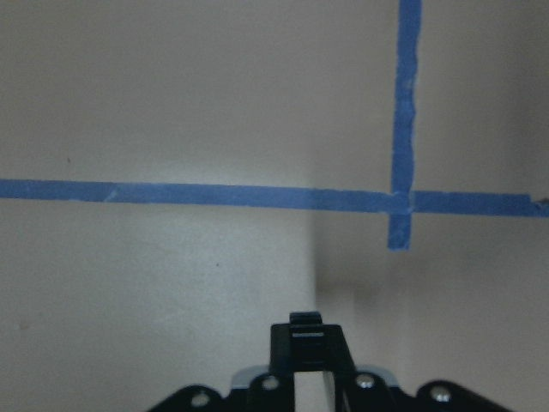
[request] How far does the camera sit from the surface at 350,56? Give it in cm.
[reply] Its depth is about 18.1 cm.
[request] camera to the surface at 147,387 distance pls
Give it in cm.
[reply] I'd estimate 20.5 cm.
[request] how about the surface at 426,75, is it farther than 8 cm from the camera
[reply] yes
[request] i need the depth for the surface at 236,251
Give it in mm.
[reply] Approximately 194 mm.
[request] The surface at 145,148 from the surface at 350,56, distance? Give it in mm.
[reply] Around 107 mm, point to point.
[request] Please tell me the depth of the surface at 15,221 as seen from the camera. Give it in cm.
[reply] That's 21.0 cm.
